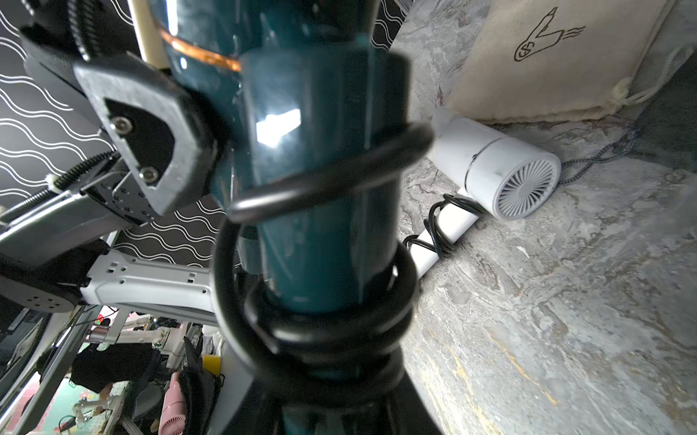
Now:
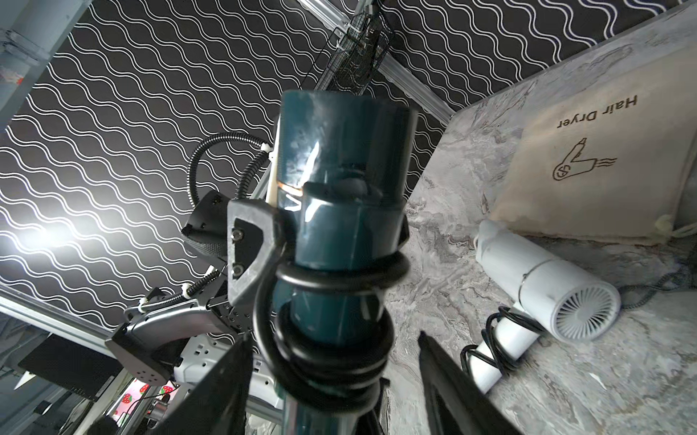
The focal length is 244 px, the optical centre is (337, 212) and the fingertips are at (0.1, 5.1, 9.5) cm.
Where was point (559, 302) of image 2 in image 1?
[506, 177]
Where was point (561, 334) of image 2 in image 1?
[500, 212]
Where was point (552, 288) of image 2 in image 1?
[501, 163]
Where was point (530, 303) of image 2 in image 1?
[476, 186]
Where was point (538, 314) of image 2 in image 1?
[481, 195]
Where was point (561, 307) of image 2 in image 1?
[506, 183]
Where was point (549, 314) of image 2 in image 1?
[494, 192]
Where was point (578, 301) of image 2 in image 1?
[523, 176]
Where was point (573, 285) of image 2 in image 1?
[522, 159]
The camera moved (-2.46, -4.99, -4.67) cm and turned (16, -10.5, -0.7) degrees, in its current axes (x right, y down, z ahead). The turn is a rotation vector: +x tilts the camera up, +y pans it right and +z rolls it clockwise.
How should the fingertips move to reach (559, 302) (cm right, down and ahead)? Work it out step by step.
Match in image 1: (506, 177)
Lens distortion: small, but non-square pixels can throw off triangulation
Depth by eye ~ 22.9 cm
Right of the camera ~ 20.9 cm
Down from the camera ~ 7.9 cm
From the fingertips = (right, down, depth) - fingertips = (20.9, 7.9, 22.9) - (0.1, 5.1, 9.5) = (20.8, 2.8, 13.4) cm
Between the fingers? no
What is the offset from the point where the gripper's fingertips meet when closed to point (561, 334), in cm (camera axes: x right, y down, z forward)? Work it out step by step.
Match in image 1: (500, 212)
Lens distortion: small, but non-square pixels can throw off triangulation
Depth by eye ~ 23.7 cm
Right of the camera ~ 21.9 cm
Down from the camera ~ 11.1 cm
From the fingertips = (right, down, depth) - fingertips = (21.9, 11.1, 23.7) - (0.1, 5.1, 9.5) = (21.8, 6.0, 14.2) cm
Between the fingers? no
